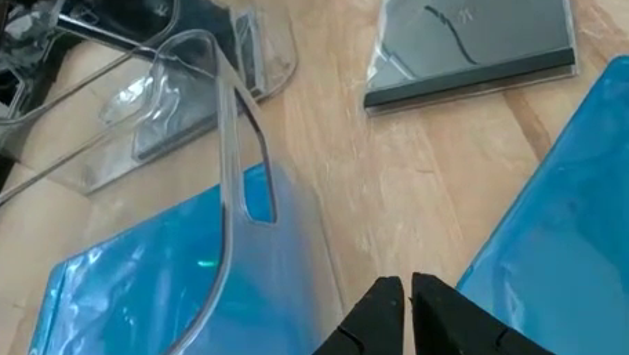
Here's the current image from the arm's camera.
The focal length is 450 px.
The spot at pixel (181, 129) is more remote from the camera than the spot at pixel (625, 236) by 232mm.
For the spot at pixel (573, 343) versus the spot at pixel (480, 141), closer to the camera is the spot at pixel (573, 343).
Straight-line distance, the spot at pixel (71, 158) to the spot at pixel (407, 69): 349mm.
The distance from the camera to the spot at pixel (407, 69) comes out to 298mm.
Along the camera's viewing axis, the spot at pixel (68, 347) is 263mm out.
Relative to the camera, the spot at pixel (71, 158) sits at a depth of 467mm.
